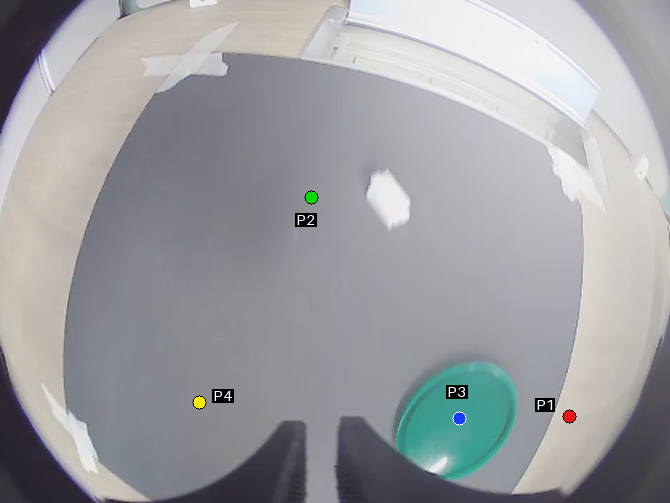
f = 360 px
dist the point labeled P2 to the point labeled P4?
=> 14.6 centimetres
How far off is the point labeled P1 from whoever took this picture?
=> 17.8 centimetres
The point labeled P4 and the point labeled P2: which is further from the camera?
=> The point labeled P2
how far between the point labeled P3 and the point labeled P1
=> 13.3 centimetres
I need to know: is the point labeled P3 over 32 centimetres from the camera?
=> No
